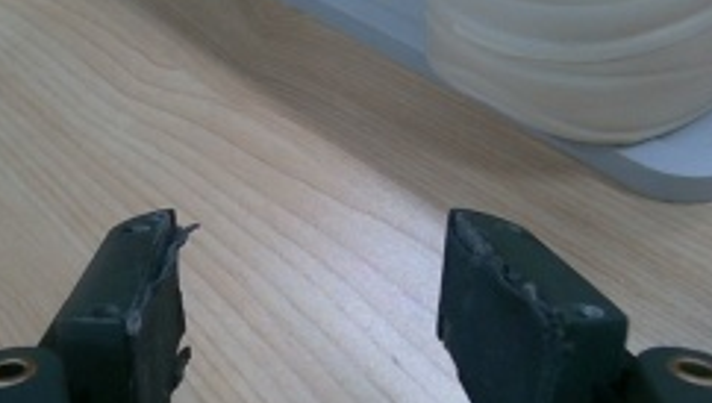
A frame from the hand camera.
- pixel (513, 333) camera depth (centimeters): 8.2
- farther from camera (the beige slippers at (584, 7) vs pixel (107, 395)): beige slippers at (584, 7)
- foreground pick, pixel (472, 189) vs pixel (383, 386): pixel (383, 386)
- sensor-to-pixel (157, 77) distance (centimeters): 25.9
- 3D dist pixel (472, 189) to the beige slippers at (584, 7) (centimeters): 6.6
